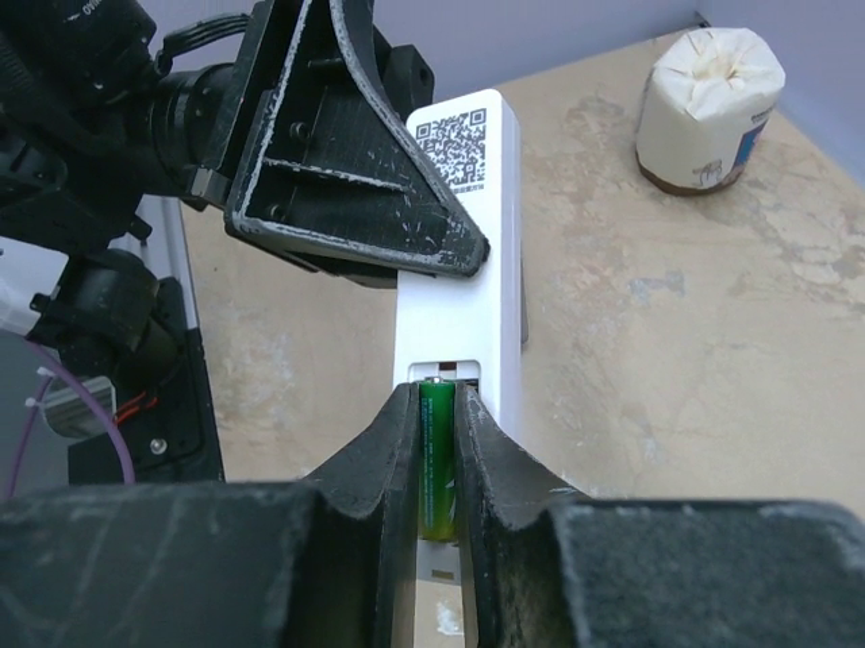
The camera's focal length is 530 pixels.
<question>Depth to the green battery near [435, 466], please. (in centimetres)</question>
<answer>approximately 13.8 centimetres</answer>
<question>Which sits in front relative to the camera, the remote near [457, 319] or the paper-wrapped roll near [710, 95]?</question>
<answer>the remote</answer>
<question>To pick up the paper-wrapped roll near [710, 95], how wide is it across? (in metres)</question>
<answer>approximately 0.119 metres</answer>
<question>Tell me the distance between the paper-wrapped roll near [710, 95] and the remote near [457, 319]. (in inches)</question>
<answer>approximately 17.8 inches</answer>
